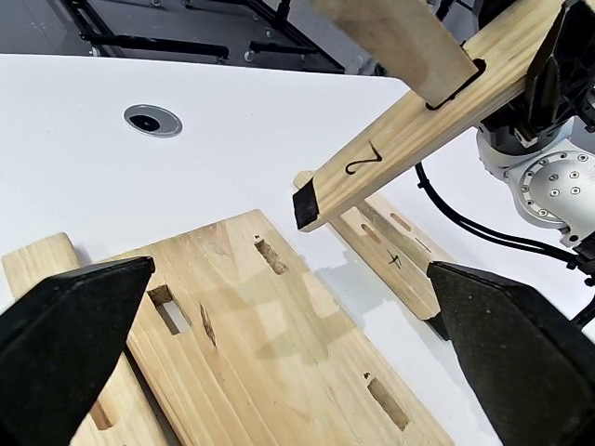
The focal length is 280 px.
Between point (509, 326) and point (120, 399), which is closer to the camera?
point (509, 326)

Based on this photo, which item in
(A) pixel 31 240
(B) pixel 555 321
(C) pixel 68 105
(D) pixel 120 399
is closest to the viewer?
(B) pixel 555 321

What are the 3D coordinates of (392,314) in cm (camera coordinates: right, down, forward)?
(9.7, 7.2, 28.6)

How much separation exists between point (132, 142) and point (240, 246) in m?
0.17

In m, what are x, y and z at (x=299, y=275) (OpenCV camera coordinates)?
(0.002, 0.027, 0.236)

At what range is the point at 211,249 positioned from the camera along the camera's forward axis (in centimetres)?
21.7

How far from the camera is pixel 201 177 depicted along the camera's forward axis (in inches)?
11.57

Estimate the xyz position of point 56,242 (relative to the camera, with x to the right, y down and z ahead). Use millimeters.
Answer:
(-153, 0, 179)

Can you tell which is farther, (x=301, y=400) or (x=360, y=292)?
(x=360, y=292)

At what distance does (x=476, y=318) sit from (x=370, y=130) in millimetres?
142

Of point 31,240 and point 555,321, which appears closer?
point 555,321

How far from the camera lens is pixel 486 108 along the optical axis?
14.9 cm

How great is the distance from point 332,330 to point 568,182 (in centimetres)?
21.8

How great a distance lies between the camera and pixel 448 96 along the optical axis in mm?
149

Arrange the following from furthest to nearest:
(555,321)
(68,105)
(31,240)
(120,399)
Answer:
(68,105), (31,240), (120,399), (555,321)

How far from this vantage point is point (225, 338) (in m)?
0.18

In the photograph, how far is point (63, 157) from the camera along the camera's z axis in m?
0.24

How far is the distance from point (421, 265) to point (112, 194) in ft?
1.07

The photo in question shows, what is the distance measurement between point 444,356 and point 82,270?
12.07 inches

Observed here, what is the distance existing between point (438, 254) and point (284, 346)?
261 mm

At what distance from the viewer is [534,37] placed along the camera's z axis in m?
0.13

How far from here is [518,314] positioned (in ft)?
0.20

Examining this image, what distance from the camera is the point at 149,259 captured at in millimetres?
92
